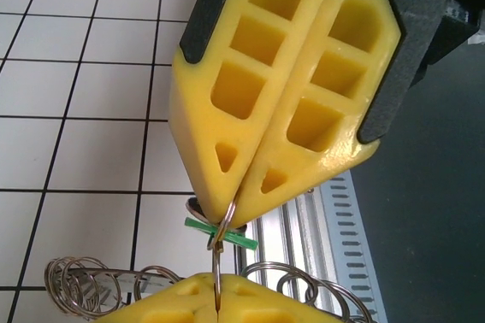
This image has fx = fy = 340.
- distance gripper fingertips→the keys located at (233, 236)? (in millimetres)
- ~17 millimeters
